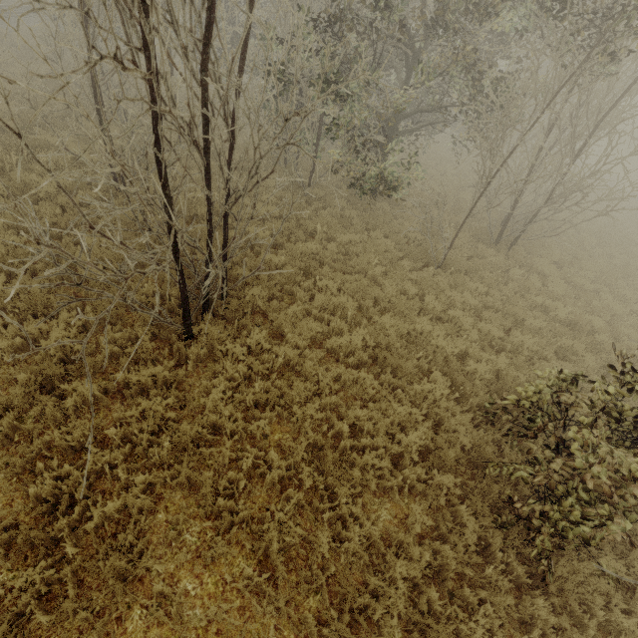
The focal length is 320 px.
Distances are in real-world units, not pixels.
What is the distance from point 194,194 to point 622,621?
12045 millimetres

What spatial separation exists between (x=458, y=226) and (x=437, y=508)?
1149 cm

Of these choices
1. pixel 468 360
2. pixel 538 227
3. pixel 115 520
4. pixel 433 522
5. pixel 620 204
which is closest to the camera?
pixel 115 520

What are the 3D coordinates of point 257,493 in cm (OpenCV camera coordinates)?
(-85, 243, 443)

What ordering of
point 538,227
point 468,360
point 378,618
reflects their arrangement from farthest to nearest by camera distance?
1. point 538,227
2. point 468,360
3. point 378,618

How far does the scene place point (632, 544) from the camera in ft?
14.7

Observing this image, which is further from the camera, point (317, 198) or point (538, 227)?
point (538, 227)

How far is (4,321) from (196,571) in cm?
510

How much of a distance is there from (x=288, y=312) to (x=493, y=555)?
5.34 m

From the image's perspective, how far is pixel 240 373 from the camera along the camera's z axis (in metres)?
5.57

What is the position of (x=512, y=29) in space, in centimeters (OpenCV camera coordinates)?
(405, -605, 666)

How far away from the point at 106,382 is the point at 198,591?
3364 millimetres

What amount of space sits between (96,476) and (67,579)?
1.17 metres

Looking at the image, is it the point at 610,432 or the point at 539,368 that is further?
the point at 539,368

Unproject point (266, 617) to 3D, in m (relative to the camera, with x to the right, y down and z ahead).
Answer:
(-0.57, 3.23, 3.45)

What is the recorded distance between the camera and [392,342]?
7.09m

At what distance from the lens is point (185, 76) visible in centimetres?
313

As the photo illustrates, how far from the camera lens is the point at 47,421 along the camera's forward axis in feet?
14.5

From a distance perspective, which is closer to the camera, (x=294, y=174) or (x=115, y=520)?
(x=115, y=520)

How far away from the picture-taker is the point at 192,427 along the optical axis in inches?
183

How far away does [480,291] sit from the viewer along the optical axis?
10.2 meters

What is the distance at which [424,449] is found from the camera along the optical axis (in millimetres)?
5383

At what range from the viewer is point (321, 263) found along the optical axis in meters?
9.24
